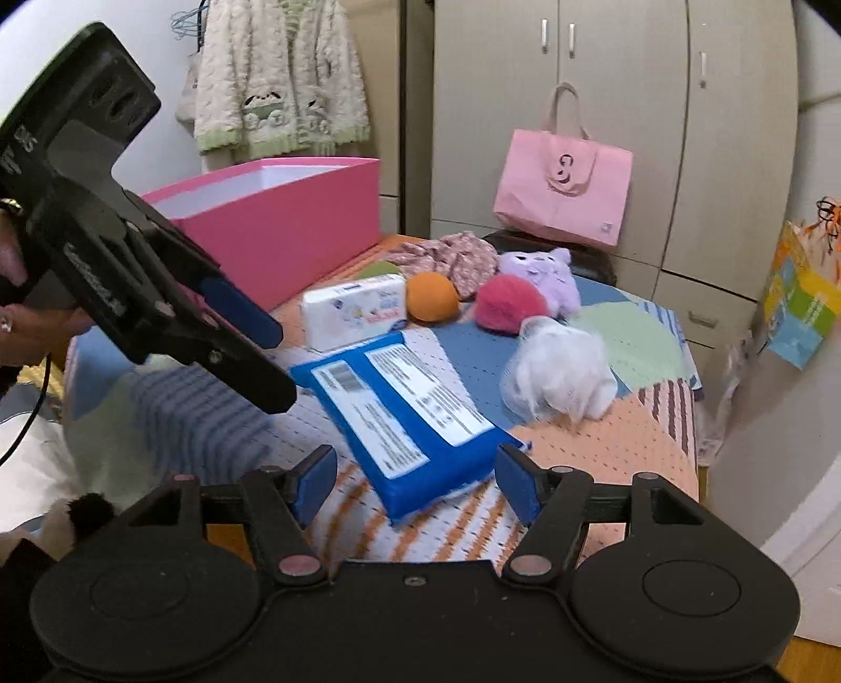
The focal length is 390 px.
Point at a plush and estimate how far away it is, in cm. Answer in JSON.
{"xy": [506, 300], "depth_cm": 29.2}
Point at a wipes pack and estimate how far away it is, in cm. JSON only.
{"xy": [421, 444], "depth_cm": 19.3}
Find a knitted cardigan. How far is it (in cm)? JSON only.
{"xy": [278, 72], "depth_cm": 81.7}
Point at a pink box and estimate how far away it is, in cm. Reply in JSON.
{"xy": [278, 224], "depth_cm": 31.2}
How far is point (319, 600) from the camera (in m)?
0.049
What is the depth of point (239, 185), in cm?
47.6
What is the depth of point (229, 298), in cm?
20.9
